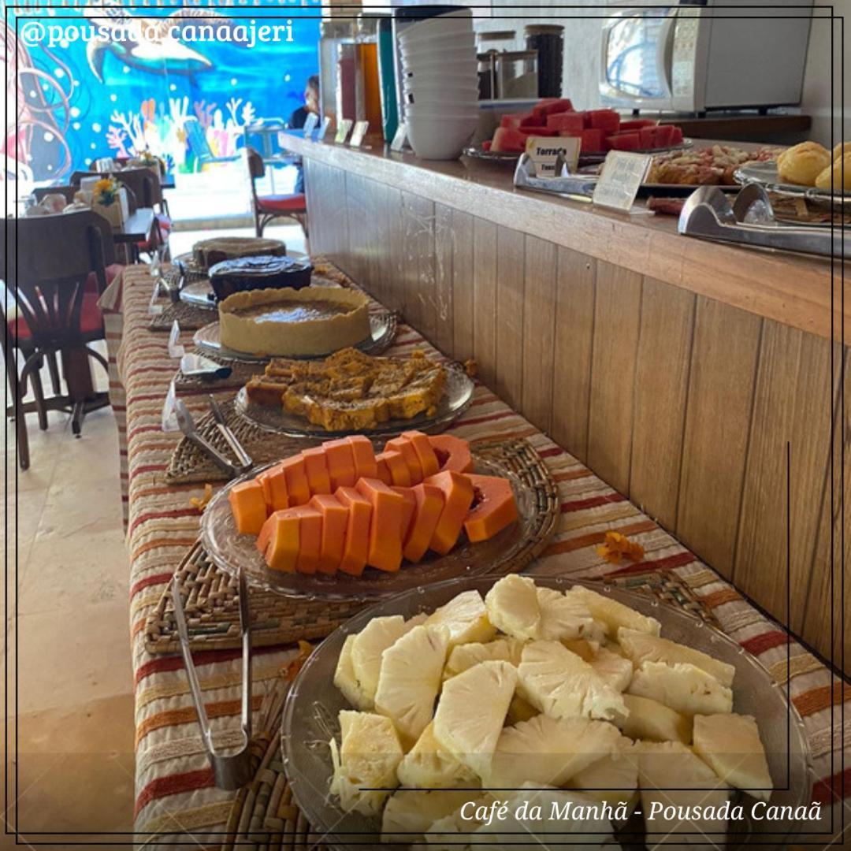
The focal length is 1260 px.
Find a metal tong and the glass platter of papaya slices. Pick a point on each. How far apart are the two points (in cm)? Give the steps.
Metal tong: pixel (240, 759), depth ≈ 103.0 cm
Glass platter of papaya slices: pixel (372, 577), depth ≈ 121.9 cm
Difference across the image ≈ 16.0 cm
Depth difference = 121.9 - 103.0 = 18.9 cm
Total distance = sqrt(difference across the image^2 + depth difference^2) = sqrt(16.0^2 + 18.9^2) = 24.8 cm
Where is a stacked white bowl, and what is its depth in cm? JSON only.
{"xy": [440, 84], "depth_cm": 186.4}
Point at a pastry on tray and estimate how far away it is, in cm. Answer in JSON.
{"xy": [351, 389], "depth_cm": 160.7}
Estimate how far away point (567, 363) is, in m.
1.537
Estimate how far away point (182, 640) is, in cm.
114.6
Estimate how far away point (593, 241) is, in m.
1.362
